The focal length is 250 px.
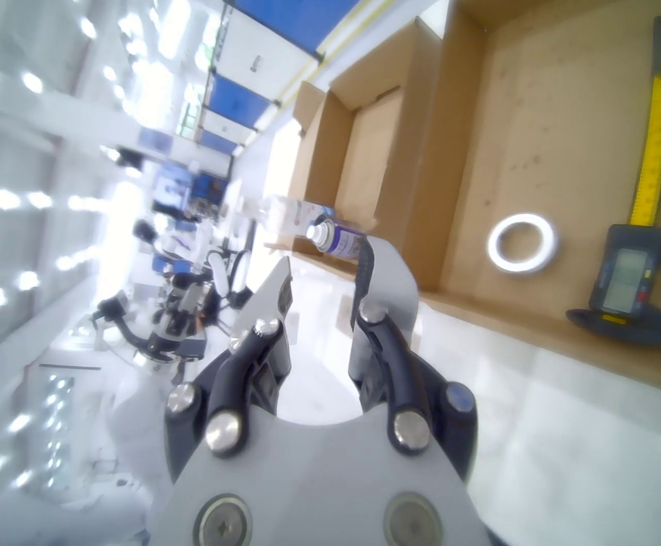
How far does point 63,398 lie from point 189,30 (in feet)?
20.321

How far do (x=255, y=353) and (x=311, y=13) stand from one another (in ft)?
10.961

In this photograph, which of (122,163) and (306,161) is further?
(122,163)

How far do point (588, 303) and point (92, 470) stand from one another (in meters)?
6.206

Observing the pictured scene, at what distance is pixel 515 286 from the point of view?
0.213 m

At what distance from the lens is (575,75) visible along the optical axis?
18.6 cm

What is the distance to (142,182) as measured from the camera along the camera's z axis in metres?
4.791

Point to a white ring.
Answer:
(522, 243)

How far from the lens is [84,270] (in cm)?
448.2

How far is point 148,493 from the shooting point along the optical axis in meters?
0.462

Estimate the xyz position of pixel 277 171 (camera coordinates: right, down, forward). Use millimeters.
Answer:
(-163, -330, 886)

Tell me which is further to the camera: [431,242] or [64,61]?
[64,61]

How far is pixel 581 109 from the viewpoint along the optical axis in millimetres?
182

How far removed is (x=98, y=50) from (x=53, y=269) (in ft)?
12.188

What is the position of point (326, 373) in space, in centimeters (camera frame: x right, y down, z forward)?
(0.6, 19.1, 43.6)

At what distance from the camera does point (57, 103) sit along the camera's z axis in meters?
3.416

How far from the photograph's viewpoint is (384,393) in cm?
6.9

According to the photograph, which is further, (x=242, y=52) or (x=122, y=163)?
(x=122, y=163)
